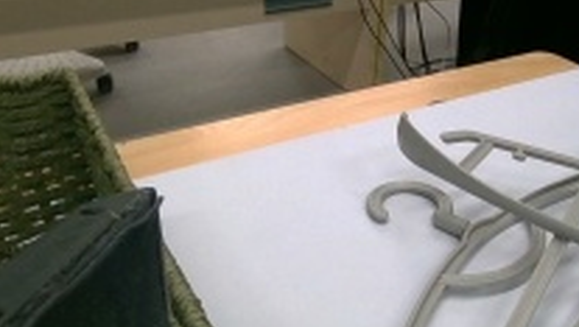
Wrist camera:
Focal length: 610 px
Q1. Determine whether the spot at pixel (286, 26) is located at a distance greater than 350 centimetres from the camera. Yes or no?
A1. no

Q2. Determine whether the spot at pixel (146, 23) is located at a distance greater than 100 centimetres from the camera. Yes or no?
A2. yes

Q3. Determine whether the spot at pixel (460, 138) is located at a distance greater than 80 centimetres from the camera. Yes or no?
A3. no

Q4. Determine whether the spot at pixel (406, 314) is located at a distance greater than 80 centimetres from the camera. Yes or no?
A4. no

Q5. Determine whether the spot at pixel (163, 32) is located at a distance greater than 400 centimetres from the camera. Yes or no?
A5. no

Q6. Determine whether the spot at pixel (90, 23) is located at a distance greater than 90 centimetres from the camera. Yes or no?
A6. yes

